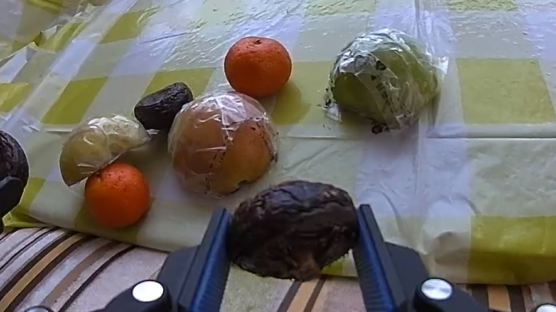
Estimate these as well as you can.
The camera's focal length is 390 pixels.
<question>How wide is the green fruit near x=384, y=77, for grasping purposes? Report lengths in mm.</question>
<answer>55</answer>
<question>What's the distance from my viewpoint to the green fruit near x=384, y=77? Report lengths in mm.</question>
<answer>190</answer>
